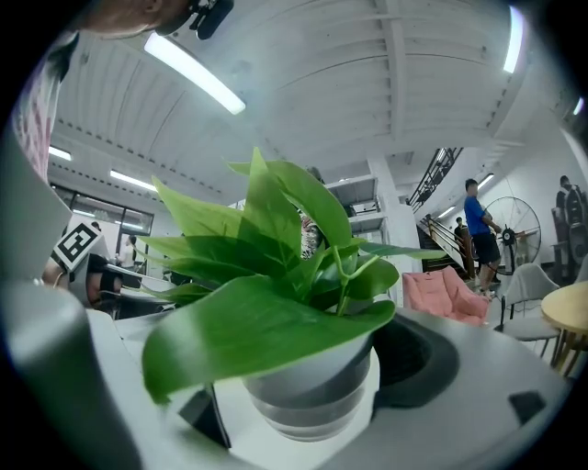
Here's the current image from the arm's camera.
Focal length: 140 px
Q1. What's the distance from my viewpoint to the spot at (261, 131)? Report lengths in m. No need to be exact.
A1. Roughly 1.84 meters

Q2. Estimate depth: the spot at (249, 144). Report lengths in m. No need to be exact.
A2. Roughly 2.07 meters

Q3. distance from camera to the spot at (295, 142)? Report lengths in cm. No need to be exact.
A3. Roughly 212 centimeters

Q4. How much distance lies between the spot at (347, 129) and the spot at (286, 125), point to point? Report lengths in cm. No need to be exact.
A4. Roughly 98 centimeters

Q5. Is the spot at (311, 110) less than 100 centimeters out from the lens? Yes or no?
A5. No

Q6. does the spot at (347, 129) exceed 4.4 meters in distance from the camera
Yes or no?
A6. No

